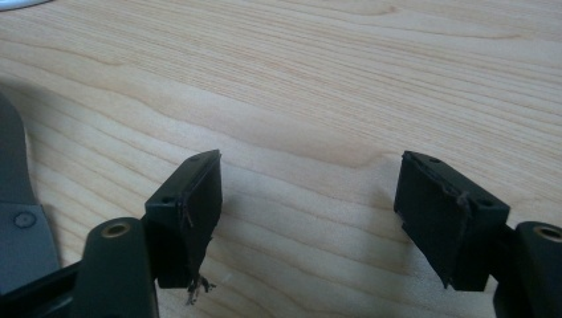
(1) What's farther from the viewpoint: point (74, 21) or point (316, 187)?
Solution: Comparing point (316, 187) and point (74, 21), the more distant object is point (74, 21).
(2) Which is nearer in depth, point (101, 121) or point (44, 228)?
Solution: Between point (101, 121) and point (44, 228), the one that comes first in depth is point (44, 228).
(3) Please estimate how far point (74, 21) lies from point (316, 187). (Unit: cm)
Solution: Measured point to point, point (74, 21) and point (316, 187) are 16.6 cm apart.
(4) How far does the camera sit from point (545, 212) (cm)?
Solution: Point (545, 212) lies at roughly 10.9 cm from the camera.
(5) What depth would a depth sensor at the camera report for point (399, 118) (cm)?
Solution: The camera's distance to point (399, 118) comes out to 13.0 cm.
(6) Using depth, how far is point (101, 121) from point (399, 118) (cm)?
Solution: Point (101, 121) and point (399, 118) sit about 13.5 cm from each other.
